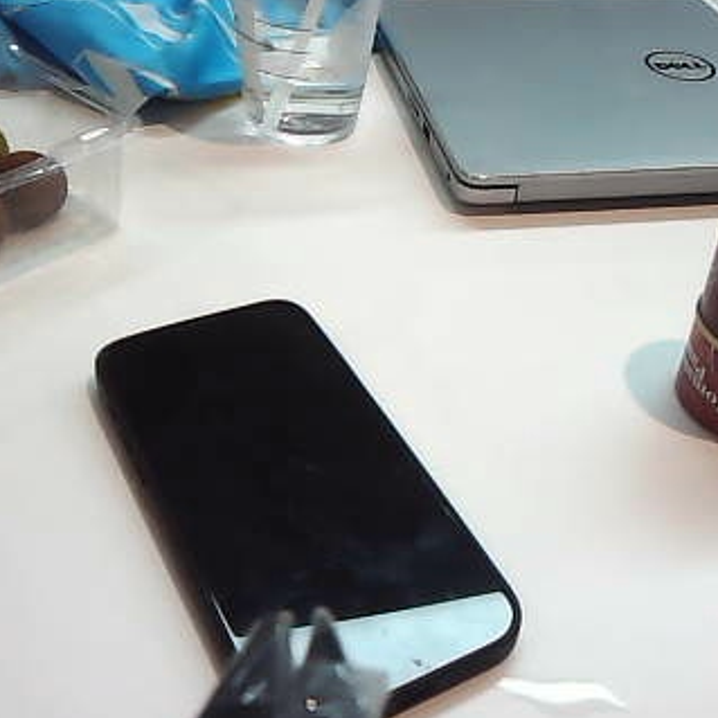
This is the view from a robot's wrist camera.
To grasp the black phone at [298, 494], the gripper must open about 8 centimetres.
